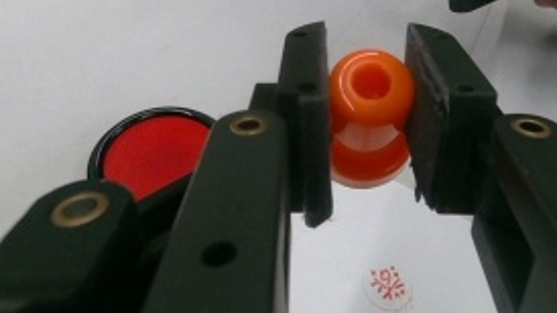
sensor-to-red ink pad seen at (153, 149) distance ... 0.217 m.
